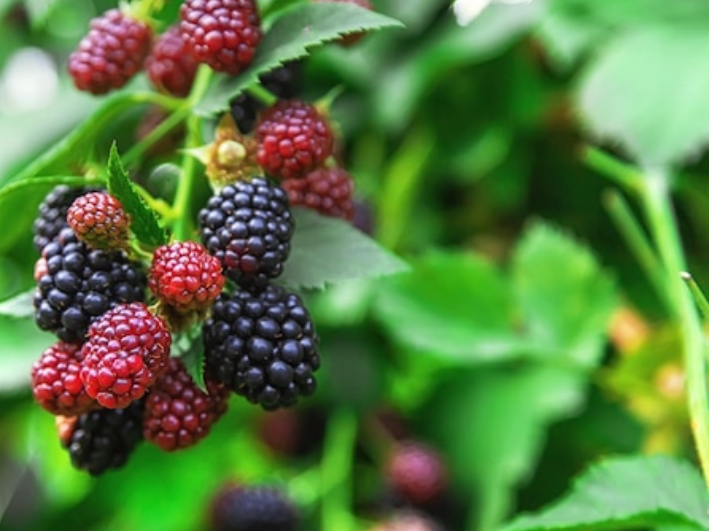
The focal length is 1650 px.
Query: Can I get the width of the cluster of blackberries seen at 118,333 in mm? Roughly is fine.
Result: 47
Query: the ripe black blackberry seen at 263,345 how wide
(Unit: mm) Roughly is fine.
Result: 21
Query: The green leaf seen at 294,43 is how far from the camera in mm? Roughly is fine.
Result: 309
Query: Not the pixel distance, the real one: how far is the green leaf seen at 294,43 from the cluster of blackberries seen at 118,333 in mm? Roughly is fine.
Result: 67
